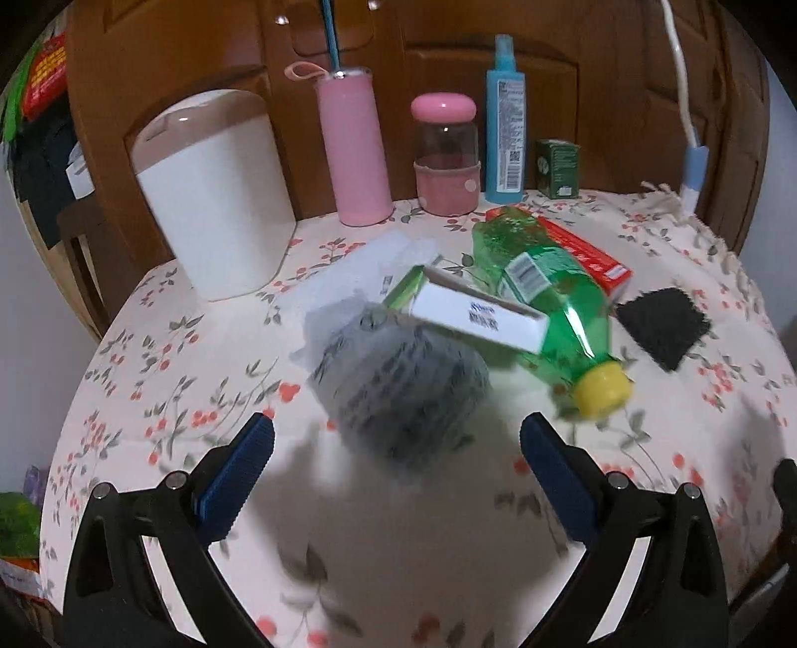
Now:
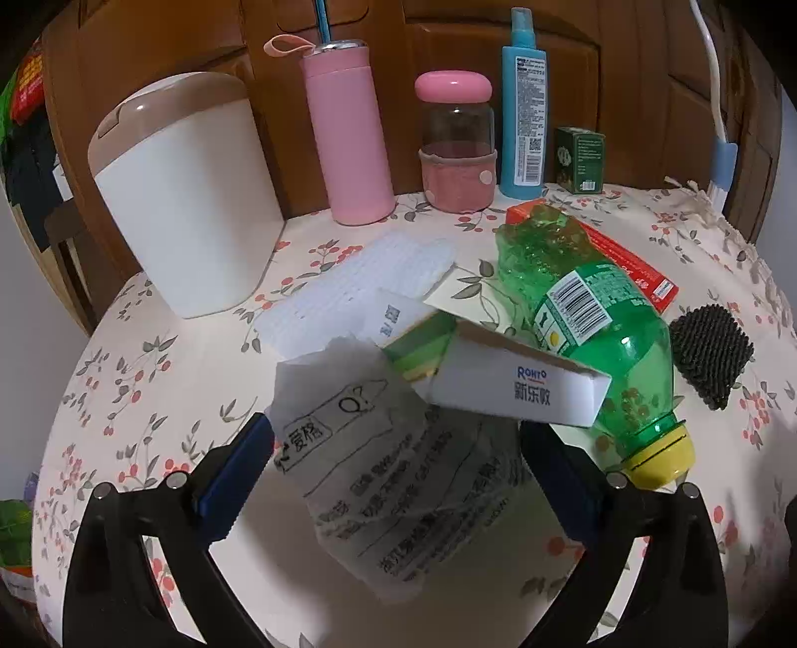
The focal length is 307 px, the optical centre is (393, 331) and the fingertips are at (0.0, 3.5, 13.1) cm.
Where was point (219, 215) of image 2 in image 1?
[247, 213]
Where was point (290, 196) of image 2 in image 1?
[301, 200]
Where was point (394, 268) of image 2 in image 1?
[390, 258]
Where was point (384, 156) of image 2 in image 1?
[384, 168]
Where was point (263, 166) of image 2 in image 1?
[280, 173]
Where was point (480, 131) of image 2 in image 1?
[466, 146]
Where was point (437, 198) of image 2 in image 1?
[428, 203]
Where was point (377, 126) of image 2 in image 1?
[378, 142]
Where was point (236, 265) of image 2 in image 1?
[258, 257]
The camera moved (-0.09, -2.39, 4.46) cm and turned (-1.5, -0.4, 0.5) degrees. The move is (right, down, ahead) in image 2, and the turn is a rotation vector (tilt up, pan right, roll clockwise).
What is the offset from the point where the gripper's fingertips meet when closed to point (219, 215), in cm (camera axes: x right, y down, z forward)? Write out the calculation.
In image 1: (247, 213)
Lens distortion: too large to triangulate
Depth by eye ≈ 17.5 cm
Right of the camera ≈ -11.9 cm
Down from the camera ≈ -7.9 cm
Offset = (right, down, depth) - fingertips = (-11.9, -7.9, 17.5) - (0.0, 3.5, 13.1) = (-11.9, -11.4, 4.4) cm
Between the fingers? no
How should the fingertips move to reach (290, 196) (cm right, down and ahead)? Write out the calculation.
In image 1: (301, 200)
Lens distortion: too large to triangulate
Depth by eye ≈ 29.7 cm
Right of the camera ≈ -11.2 cm
Down from the camera ≈ -14.6 cm
Offset = (right, down, depth) - fingertips = (-11.2, -14.6, 29.7) - (0.0, 3.5, 13.1) = (-11.2, -18.1, 16.6) cm
Between the fingers? no
